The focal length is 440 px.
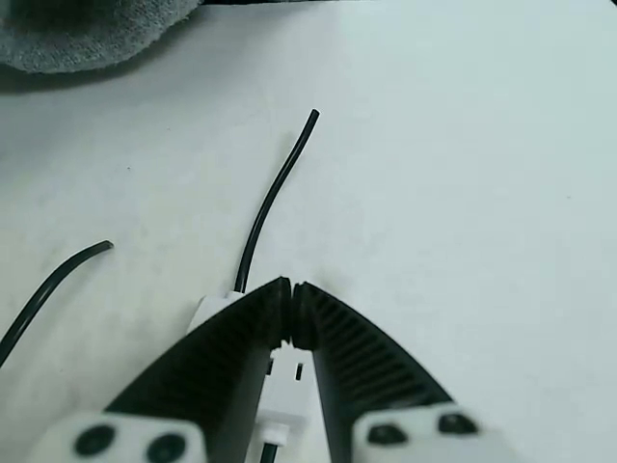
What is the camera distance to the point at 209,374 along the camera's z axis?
0.305ft

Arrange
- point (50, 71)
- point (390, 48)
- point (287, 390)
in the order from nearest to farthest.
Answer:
1. point (287, 390)
2. point (50, 71)
3. point (390, 48)

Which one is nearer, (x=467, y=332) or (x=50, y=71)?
(x=467, y=332)

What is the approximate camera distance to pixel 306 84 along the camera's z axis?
0.995 ft

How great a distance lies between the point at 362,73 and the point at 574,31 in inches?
8.37

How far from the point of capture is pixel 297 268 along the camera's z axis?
0.722 ft

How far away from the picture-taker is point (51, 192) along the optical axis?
0.798 ft

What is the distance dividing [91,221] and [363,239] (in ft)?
0.475

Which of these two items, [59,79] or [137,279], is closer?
[137,279]

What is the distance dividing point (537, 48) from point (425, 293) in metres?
0.261

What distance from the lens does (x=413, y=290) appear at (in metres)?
0.220

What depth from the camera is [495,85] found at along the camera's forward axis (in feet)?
1.062

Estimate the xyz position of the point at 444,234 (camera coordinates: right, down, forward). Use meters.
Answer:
(0.078, 0.005, 0.242)

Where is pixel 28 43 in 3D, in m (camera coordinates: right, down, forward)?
(-0.152, -0.101, 0.243)

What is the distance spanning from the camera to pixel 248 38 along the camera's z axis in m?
0.331

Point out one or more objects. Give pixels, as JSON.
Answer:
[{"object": "thin black wire", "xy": [273, 192]}]

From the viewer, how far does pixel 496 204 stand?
0.260 meters

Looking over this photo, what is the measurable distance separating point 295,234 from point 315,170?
4.8 centimetres
